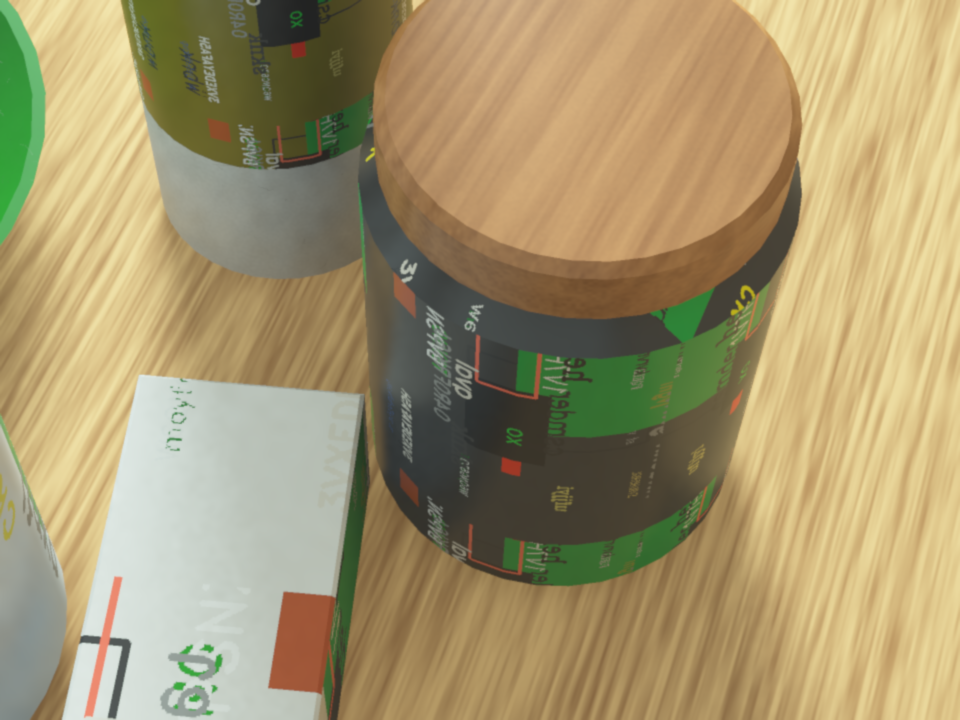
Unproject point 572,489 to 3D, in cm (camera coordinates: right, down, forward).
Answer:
(1.7, 2.4, 33.0)

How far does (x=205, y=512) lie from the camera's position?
1.105 ft

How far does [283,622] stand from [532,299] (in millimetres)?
82

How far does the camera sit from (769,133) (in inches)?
11.51

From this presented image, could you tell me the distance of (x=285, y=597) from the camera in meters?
0.328

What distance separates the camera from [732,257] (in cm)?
28.8

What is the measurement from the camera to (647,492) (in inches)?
13.27

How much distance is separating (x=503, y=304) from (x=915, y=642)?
0.428 feet

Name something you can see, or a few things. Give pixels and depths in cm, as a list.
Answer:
- jar (571,271): 27.8 cm

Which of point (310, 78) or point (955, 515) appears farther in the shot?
point (955, 515)

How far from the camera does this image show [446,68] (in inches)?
11.74

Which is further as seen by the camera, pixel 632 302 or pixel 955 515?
pixel 955 515

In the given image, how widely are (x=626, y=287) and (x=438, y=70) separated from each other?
5.0 centimetres

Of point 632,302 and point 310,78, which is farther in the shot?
point 310,78

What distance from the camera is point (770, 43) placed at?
30.3 cm

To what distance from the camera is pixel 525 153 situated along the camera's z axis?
0.948ft

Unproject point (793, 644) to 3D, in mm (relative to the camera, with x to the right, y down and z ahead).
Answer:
(63, 58, 365)
